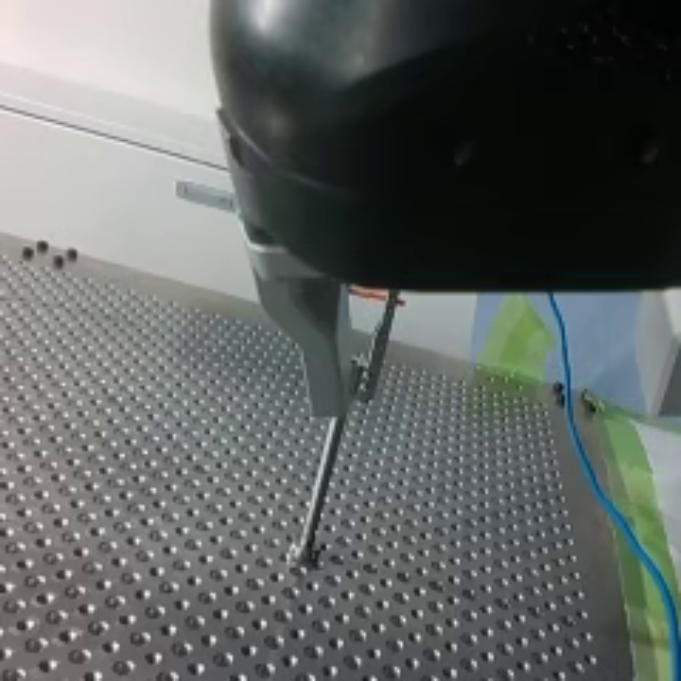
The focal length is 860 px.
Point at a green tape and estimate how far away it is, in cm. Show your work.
Location: (517, 344)
Opposite edges: (493, 329), (550, 345)
Apparent size = √((550 - 493)² + (345 - 329)²) = 59 px
True size ≈ 6.4 cm
Depth = focal length × true size / apparent size = 860 × 6.4 / 59 = 93.3 cm
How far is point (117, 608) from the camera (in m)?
0.421
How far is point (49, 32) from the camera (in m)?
1.461
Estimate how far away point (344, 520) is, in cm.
54.5
